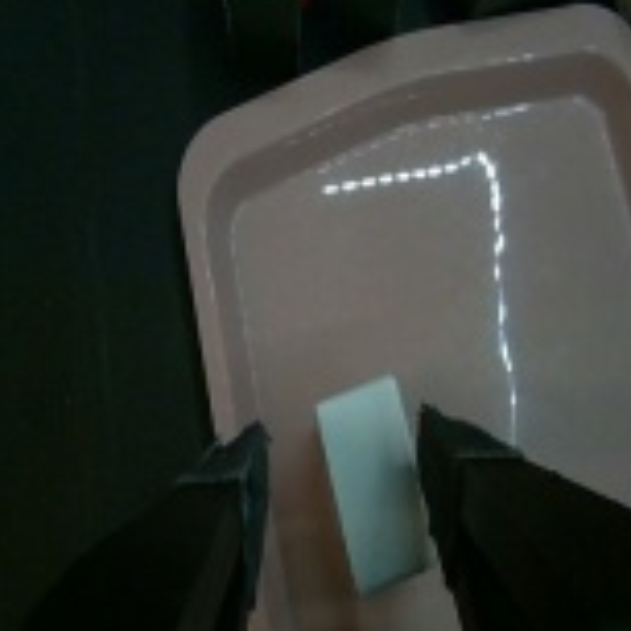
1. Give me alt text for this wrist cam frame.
A dark two-fingered gripper is positioned over a pale rectangular block in a shallow, pinkish tray.
2. Estimate the camera's range to point 315,286. Measure in centimetres. Return JSON.
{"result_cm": 19.9}
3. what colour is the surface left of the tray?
very dark, nearly black
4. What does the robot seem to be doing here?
It looks to be either picking up the object between its fingers or putting it down.
5. From this vantage point, how far off is point 6,59? Measure in centimetres. Return JSON.
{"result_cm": 20.7}
6. From this vantage point, how far off is the pink tray near 604,381? Measure in centimetres. Return JSON.
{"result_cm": 19.7}
